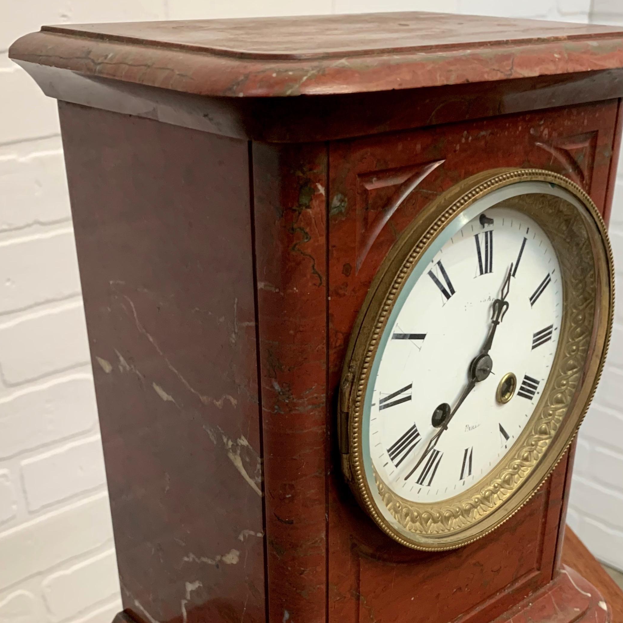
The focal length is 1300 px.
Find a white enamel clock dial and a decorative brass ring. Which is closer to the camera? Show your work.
White enamel clock dial: at (474, 354), depth ~ 42.1 cm
Decorative brass ring: at (557, 394), depth ~ 47.1 cm
Compare the depths: 42.1 < 47.1
Answer: white enamel clock dial
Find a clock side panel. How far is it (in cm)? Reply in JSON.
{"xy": [174, 384], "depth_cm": 41.9}
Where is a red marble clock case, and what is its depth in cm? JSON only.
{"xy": [268, 540], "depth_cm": 40.4}
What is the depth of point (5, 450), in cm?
57.5
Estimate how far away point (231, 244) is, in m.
0.372
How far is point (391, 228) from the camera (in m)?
0.376
